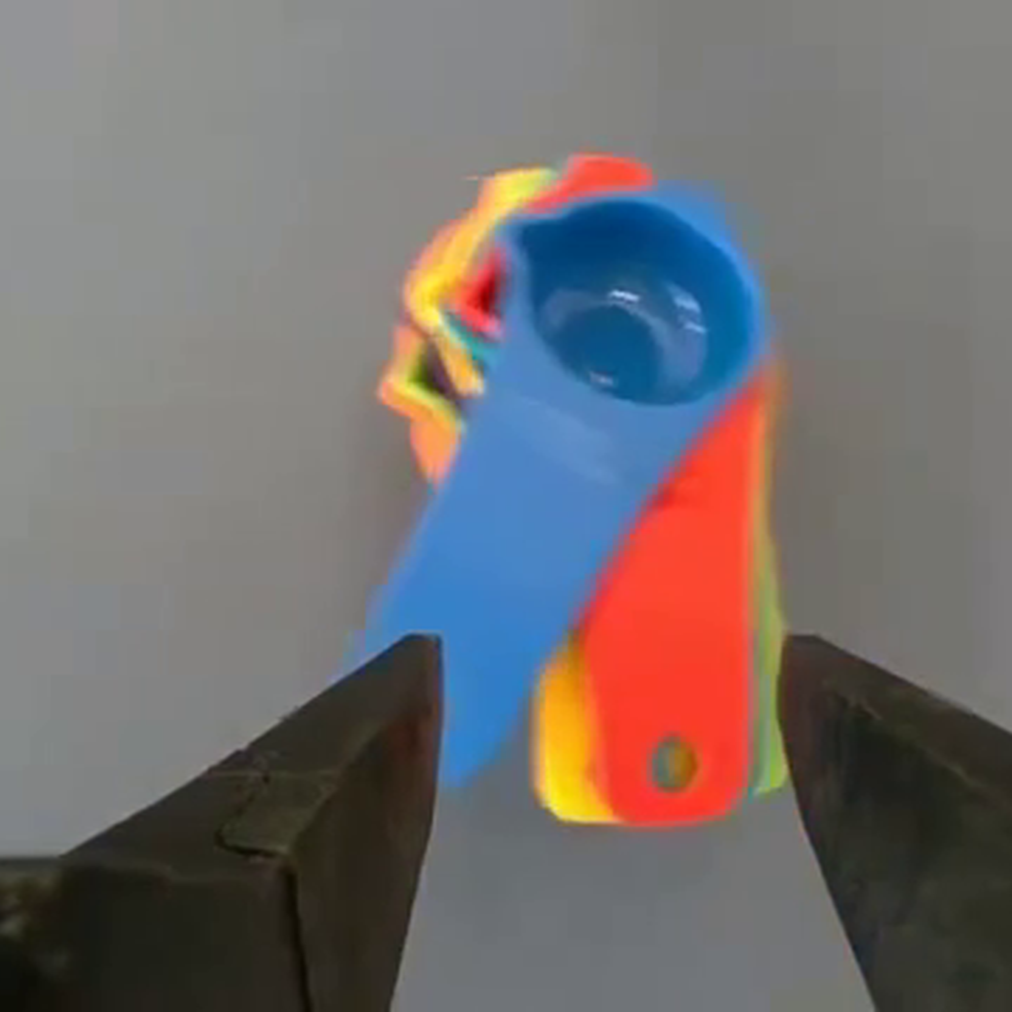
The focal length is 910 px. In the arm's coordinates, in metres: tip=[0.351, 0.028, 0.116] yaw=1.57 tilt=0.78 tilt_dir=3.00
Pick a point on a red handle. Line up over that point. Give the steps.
Red handle: at (678, 662)
Going straight down, the gripper lands at: (544, 760)
Error right in the image: about 0.023 m
Error up in the image: about 0.016 m
Image right, in the arm's axes = (cos(yaw), sin(yaw)) = (cos(1.57), sin(1.57)) = (0.001, 1.000)
Image up, in the arm's axes = (-sin(yaw), cos(yaw)) = (-1.000, 0.001)
Move = error right * image right + error up * image up = 0.023 * (0.001, 1.000) + 0.016 * (-1.000, 0.001) = (-0.016, 0.023) m
New position = tip + move = (0.351, 0.028) + (-0.016, 0.023) = (0.335, 0.051) m
Length of the move = sqrt((-0.016)^2 + 0.023^2) = 0.028 m
Lined up to begin with (within 0.02 m)? 0.028 >= 0.02, so no
